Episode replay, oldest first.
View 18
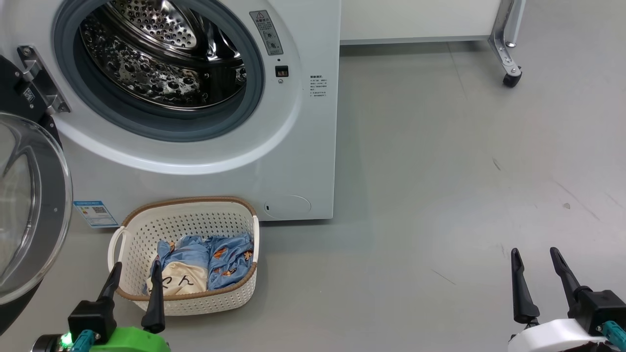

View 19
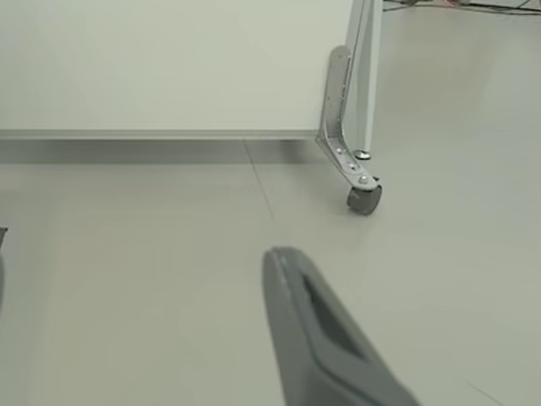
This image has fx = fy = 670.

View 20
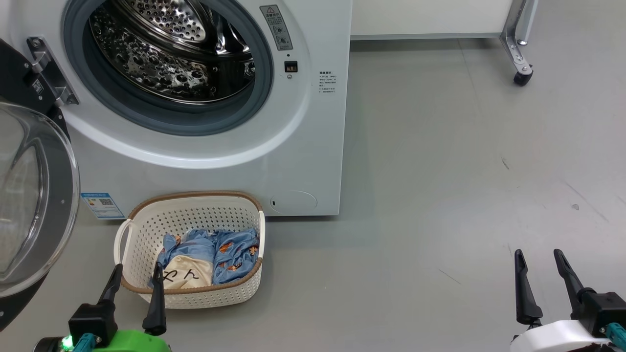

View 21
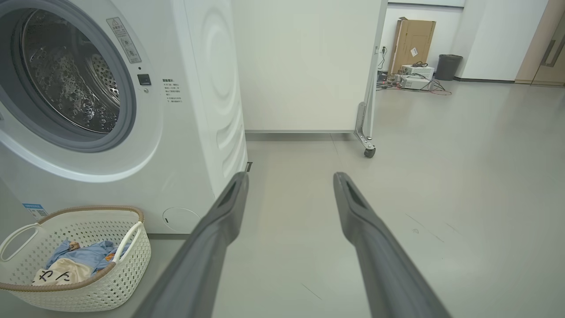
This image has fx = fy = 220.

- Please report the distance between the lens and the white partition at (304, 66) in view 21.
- approx. 0.998 metres
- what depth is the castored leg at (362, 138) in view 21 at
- approx. 1.139 metres
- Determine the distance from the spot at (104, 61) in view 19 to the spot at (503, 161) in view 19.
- approx. 0.802 metres
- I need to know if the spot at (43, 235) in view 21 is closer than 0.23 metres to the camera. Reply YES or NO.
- NO
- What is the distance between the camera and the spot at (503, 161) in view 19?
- approx. 1.430 metres
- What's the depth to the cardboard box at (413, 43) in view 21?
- approx. 2.633 metres
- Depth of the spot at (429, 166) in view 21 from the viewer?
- approx. 1.006 metres
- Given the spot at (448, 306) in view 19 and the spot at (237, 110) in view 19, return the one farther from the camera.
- the spot at (237, 110) in view 19
